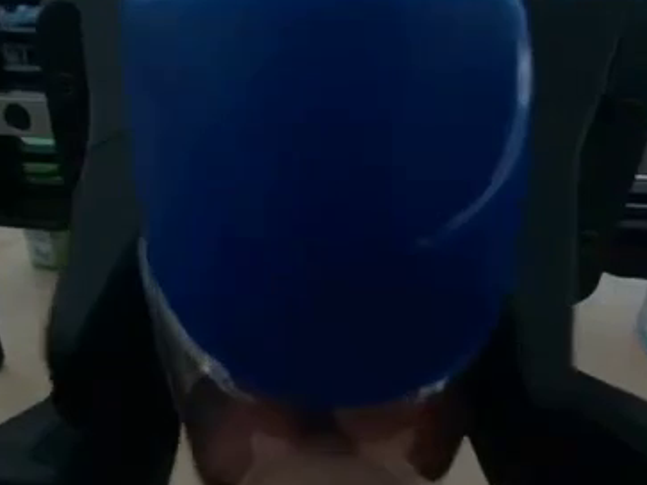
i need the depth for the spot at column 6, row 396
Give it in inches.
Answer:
12
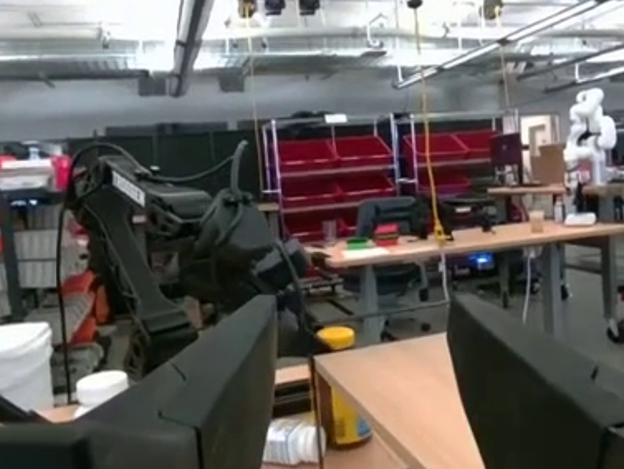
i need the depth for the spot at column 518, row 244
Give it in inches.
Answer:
107
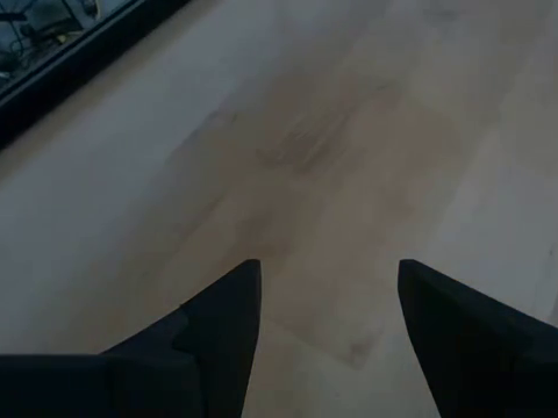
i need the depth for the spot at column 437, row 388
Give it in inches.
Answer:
3
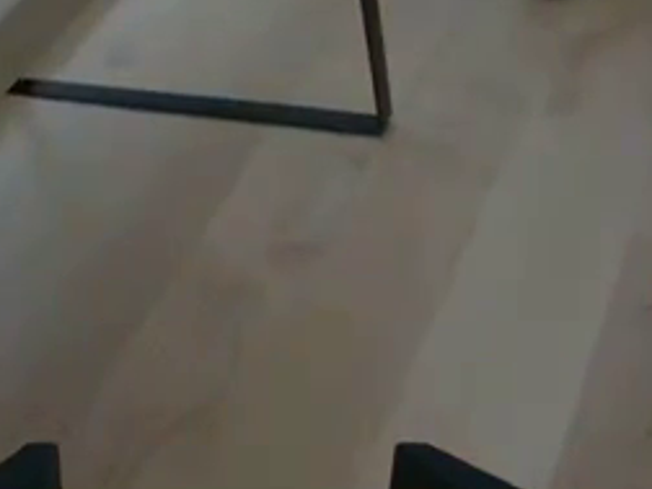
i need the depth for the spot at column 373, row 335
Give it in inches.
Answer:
11
